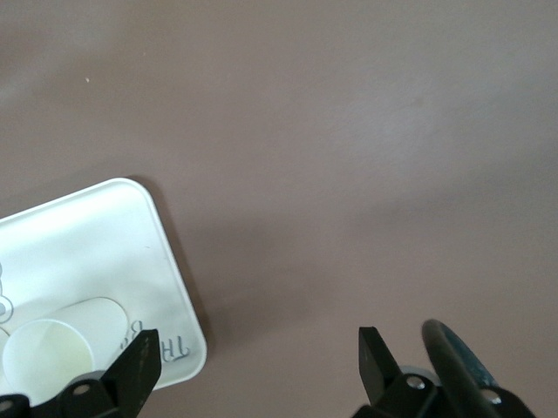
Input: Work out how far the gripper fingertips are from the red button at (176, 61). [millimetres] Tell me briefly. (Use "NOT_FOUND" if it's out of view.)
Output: NOT_FOUND
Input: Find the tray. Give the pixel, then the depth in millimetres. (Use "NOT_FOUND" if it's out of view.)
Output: (97, 252), 352 mm
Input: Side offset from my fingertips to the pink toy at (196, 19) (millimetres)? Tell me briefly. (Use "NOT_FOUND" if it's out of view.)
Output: NOT_FOUND
